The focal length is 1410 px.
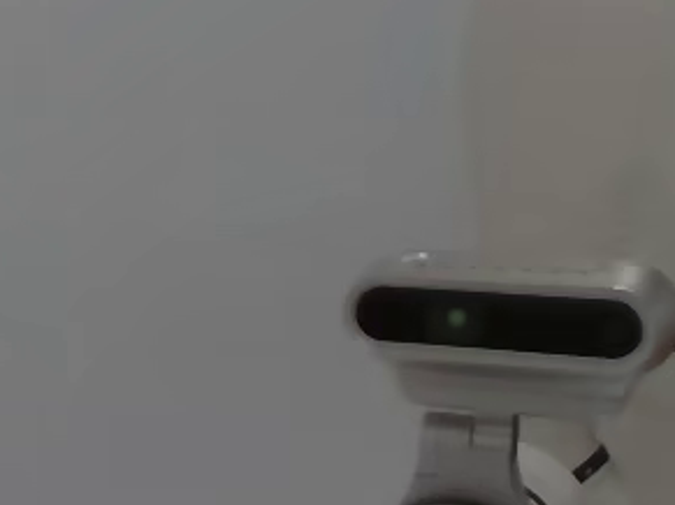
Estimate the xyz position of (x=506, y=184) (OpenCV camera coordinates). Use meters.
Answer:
(0.192, -0.078, 1.640)

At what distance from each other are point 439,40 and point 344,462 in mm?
249

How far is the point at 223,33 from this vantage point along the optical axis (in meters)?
0.83

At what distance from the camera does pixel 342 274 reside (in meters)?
0.82

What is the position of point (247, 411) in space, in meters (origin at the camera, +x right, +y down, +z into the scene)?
(-0.053, 0.094, 0.831)

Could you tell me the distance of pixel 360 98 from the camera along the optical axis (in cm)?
81.9

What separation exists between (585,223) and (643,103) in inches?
5.81

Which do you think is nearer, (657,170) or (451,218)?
(451,218)

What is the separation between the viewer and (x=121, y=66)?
2.734 feet

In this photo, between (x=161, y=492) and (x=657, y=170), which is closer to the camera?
(x=161, y=492)

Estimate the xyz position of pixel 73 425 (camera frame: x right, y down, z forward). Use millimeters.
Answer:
(-159, 105, 842)

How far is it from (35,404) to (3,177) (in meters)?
0.14

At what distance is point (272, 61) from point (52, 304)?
197 millimetres

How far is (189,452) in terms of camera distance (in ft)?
2.74

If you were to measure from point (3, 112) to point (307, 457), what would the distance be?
27.6 centimetres

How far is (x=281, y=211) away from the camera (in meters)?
0.83

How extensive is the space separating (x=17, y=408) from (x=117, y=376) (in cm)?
6.6

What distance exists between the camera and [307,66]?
2.696 feet

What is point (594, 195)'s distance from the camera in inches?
64.16

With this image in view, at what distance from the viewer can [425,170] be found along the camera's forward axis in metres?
0.82

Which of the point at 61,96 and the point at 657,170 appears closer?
the point at 61,96
